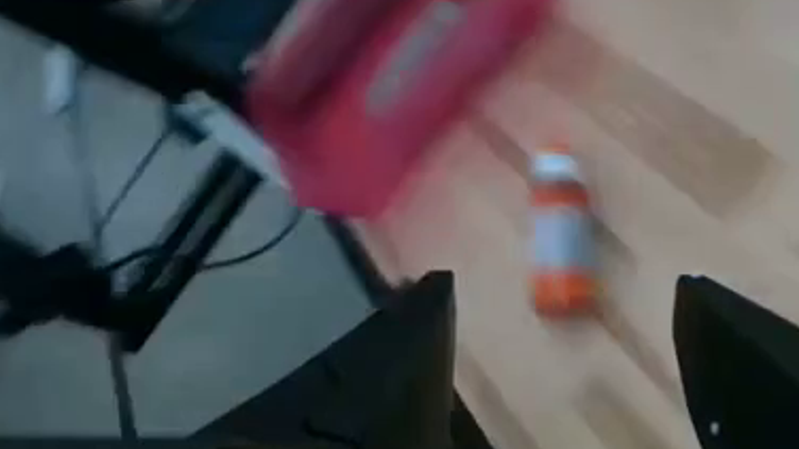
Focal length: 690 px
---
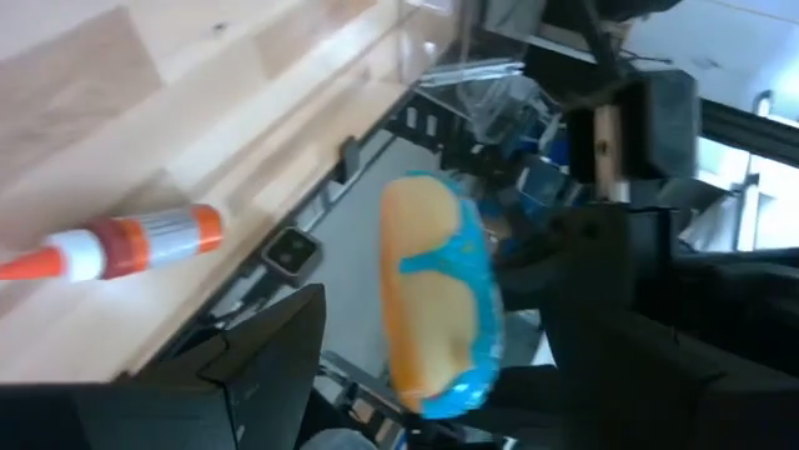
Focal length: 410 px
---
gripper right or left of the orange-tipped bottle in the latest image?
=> Right.
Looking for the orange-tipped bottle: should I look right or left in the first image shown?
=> Right.
